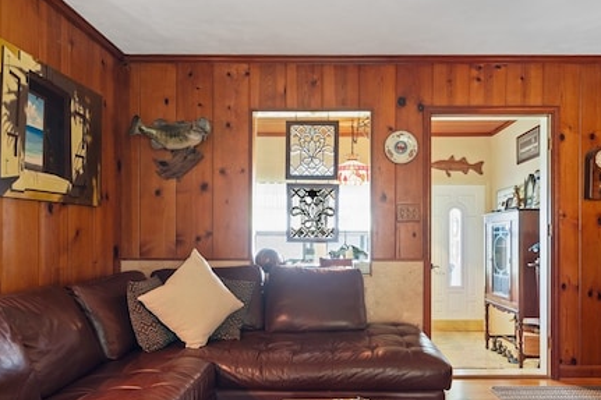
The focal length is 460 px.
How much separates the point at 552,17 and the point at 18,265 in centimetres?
348

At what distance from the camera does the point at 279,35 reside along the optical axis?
3356 mm

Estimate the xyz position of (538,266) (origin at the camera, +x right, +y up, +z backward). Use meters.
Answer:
(2.18, -0.61, -4.06)

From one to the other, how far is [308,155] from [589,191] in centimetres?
227

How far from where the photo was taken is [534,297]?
4.28 meters

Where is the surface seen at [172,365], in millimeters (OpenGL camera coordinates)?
(-645, -842, -2330)

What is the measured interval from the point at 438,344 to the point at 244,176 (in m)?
3.02

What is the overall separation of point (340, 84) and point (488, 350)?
331 cm

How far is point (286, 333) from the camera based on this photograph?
302 cm

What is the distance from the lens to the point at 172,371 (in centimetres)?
224

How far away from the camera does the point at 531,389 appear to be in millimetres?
3216

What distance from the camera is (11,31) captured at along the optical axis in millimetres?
2575

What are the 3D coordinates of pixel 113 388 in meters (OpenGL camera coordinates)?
(-0.81, -0.83, -2.03)

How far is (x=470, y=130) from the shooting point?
602 cm

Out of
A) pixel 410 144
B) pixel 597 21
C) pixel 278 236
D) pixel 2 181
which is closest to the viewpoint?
pixel 2 181

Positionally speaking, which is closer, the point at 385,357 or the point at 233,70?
the point at 385,357

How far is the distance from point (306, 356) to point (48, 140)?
1.92 meters

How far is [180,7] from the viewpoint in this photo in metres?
2.98

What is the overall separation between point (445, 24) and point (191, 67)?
1941 mm

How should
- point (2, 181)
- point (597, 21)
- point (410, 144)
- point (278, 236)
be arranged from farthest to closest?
point (278, 236) > point (410, 144) > point (597, 21) > point (2, 181)

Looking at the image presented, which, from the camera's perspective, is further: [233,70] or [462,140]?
[462,140]

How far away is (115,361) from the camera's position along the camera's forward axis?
250 cm

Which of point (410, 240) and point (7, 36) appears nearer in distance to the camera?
point (7, 36)
